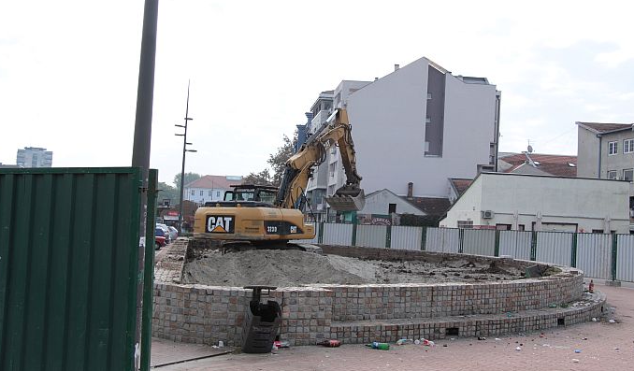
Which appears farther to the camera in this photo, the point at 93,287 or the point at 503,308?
the point at 503,308

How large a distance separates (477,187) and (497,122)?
2368cm

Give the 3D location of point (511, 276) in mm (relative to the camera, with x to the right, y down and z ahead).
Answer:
(5399, 2512, 18649)

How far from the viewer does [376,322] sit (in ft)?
32.1

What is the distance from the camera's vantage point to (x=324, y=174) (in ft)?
248

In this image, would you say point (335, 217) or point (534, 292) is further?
point (335, 217)

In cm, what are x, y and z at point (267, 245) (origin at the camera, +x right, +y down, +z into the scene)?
(-132, 161, 1811)

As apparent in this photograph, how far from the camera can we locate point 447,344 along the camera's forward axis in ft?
32.0

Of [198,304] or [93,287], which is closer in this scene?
[93,287]

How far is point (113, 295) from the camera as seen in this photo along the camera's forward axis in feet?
15.7

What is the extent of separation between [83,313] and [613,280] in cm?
2264

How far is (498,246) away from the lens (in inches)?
1114

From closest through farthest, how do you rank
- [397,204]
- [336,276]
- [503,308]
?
[503,308] → [336,276] → [397,204]

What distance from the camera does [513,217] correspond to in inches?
1679

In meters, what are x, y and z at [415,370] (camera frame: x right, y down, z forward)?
(1.17, 2.20, 8.00)

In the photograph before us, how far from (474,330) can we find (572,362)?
1.75 m

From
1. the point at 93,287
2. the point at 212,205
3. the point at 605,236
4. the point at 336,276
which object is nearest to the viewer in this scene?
the point at 93,287

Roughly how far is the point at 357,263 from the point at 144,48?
14.2 metres

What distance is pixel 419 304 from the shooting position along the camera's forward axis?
10336 millimetres

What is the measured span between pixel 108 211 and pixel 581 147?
6013cm

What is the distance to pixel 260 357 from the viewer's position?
8.26m

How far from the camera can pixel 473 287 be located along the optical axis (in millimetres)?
10926

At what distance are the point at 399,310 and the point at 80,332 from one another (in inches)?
243
